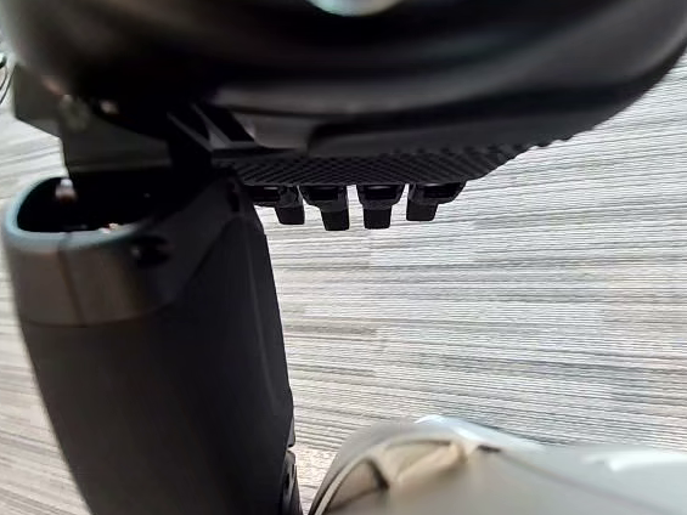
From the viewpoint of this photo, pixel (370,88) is 4.9cm away.
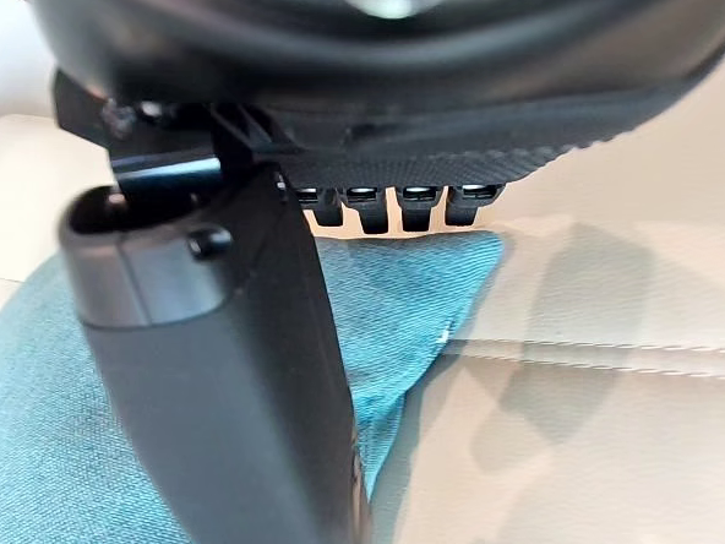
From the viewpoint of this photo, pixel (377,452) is 14.3cm away.
